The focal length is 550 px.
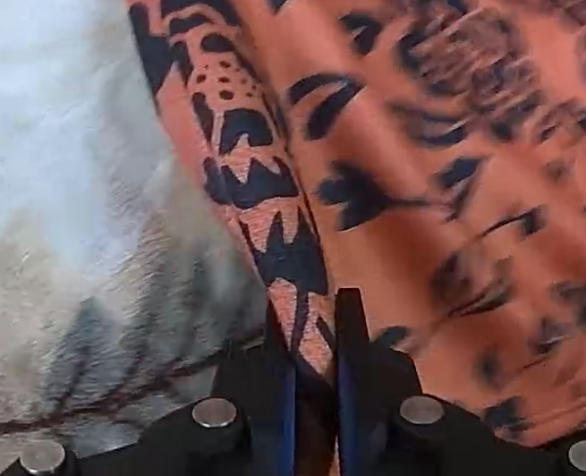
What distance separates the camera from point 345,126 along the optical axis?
0.154 m

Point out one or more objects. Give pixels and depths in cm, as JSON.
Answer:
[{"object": "orange floral garment", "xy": [453, 50], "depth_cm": 18.5}]

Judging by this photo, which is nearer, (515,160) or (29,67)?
(29,67)

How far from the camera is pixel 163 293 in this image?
0.138 metres

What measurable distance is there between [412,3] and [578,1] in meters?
0.128

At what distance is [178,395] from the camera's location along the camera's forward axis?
138 mm

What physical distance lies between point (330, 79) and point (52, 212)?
3.39 inches

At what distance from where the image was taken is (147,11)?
4.77 inches

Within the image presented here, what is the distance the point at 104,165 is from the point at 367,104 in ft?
0.253

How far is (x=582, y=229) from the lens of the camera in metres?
0.190

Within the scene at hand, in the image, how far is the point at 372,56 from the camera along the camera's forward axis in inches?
6.51

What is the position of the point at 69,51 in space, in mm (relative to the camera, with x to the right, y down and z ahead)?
(-61, -48, 132)

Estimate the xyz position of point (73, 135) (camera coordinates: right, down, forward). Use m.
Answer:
(-0.057, -0.025, 0.131)

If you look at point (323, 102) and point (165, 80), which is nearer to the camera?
point (165, 80)

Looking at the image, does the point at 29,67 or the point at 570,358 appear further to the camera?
the point at 570,358

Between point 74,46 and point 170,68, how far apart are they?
3.6cm

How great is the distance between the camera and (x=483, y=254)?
0.167 metres

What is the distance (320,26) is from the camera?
0.506 feet
